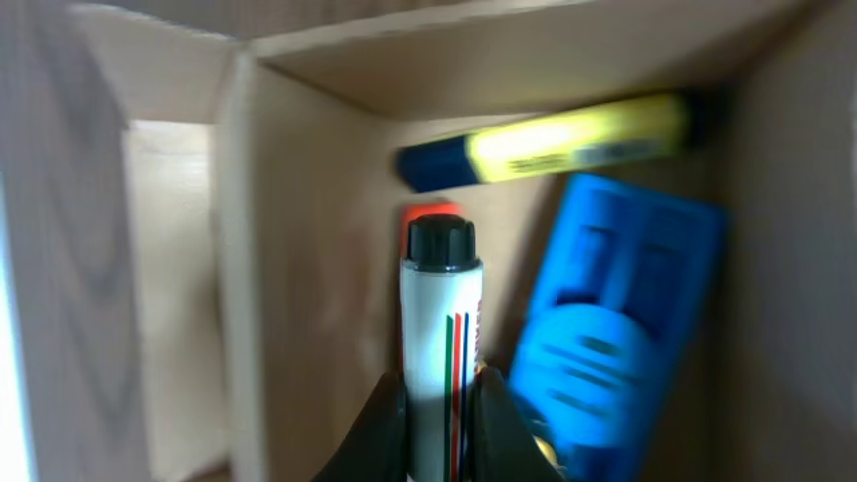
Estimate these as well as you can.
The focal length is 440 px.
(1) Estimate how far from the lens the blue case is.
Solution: 160 mm
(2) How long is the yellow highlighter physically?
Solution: 113 mm
